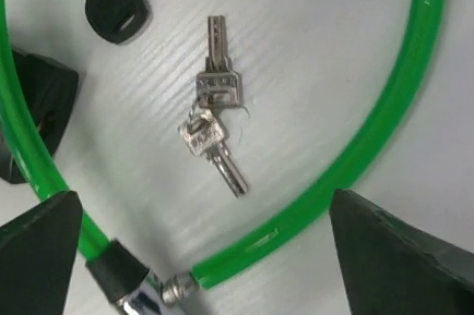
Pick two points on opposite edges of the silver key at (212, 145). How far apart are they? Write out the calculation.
Physical span ≈ 4.2 cm
Edges: (190, 115), (245, 192)
Apparent span = √((245 - 190)² + (192 - 115)²) = 95 px
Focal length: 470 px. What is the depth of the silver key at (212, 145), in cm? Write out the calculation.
Distance from the camera = focal length × physical span / apparent span = 470 × 4.2 / 95 = 20.8 cm
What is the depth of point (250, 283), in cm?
20.7
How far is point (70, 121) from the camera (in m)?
0.225
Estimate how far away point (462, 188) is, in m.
0.185
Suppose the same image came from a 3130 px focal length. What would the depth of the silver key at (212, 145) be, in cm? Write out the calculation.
Distance from the camera = focal length × physical span / apparent span = 3130 × 4.2 / 95 = 138.4 cm
